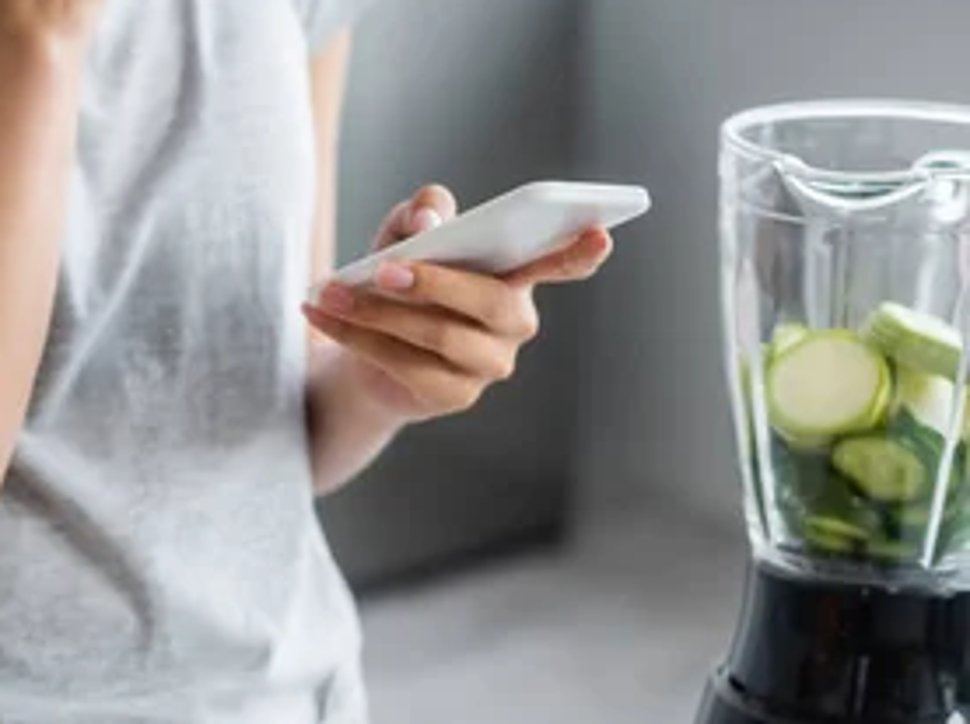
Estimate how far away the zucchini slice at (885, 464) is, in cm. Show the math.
Opposite edges: (834, 468), (927, 468)
Real size ~ 3.8 cm
Size in pixels = 927 - 834 = 93 px
Focal length ~ 2500 px
Distance from the camera = focal length * real size / size in pixels = 2500 * 3.8 / 93 = 102.2 cm
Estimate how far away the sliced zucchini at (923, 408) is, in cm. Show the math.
Opposite edges: (940, 375), (940, 436)
Real size ~ 2.5 cm
Size in pixels = 436 - 375 = 61 px
Distance from the camera = focal length * real size / size in pixels = 2500 * 2.5 / 61 = 102.5 cm
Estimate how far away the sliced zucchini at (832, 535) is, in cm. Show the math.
Opposite edges: (804, 532), (868, 537)
Real size ~ 2.7 cm
Size in pixels = sqrt((868 - 804)**2 + (537 - 532)**2) = 64 px
Distance from the camera = focal length * real size / size in pixels = 2500 * 2.7 / 64 = 105.5 cm
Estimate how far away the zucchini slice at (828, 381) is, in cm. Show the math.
Opposite edges: (765, 388), (891, 388)
Real size ~ 5.2 cm
Size in pixels = 891 - 765 = 126 px
Distance from the camera = focal length * real size / size in pixels = 2500 * 5.2 / 126 = 103.2 cm
